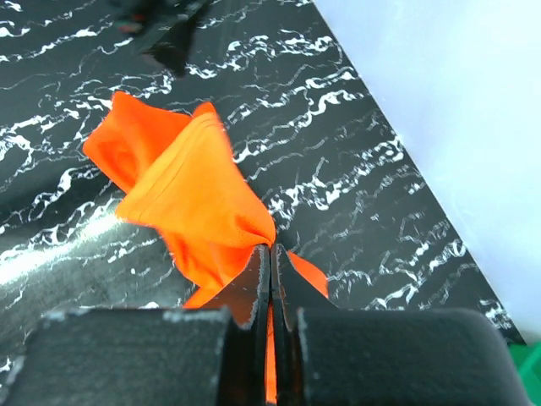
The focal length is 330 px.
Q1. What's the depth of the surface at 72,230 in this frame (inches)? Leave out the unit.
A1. 17.7

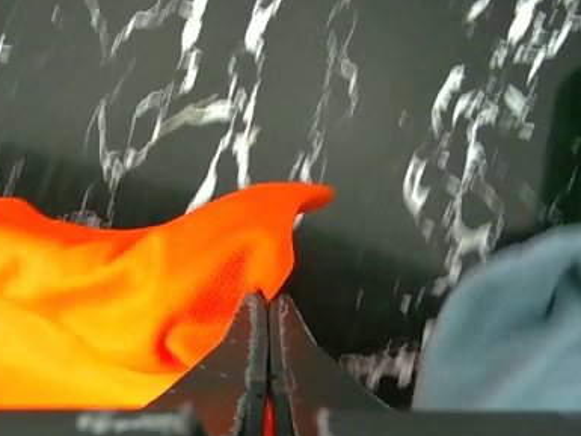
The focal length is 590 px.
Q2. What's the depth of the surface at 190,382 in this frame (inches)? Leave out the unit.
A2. 3.6

